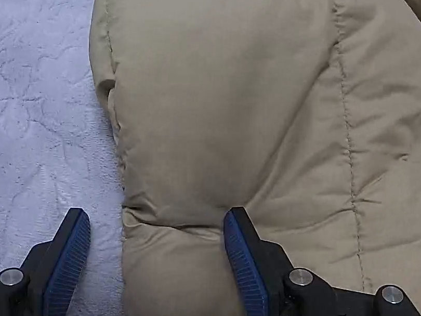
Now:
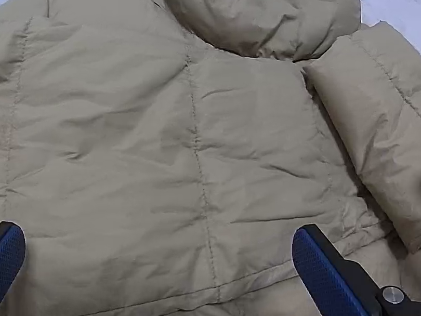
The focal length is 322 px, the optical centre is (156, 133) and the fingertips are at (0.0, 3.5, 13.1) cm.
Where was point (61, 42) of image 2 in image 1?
[368, 23]
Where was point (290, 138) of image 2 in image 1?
out of view
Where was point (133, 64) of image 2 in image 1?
out of view
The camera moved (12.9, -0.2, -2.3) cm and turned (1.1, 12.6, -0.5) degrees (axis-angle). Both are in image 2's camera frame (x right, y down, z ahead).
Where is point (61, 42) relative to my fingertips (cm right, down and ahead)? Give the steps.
Same point in image 1: (368, 23)
Lens distortion: too large to triangulate
Depth by eye ≈ 17.2 cm
Right of the camera ≈ -5.4 cm
Down from the camera ≈ -5.2 cm
From the fingertips = (right, down, depth) − fingertips = (-5.4, -5.2, 17.2) − (0.0, 3.5, 13.1) = (-5.4, -8.7, 4.1) cm
Is that point where the fingertips would close? no
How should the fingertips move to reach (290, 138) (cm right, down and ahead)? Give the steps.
Same point in image 1: out of view, so can't triangulate
Depth by eye ≈ 18.6 cm
Right of the camera ≈ 8.3 cm
Down from the camera ≈ 0.3 cm
From the fingertips = (right, down, depth) − fingertips = (8.3, 0.3, 18.6) − (0.0, 3.5, 13.1) = (8.3, -3.2, 5.5) cm
Is that point where the fingertips would close? no
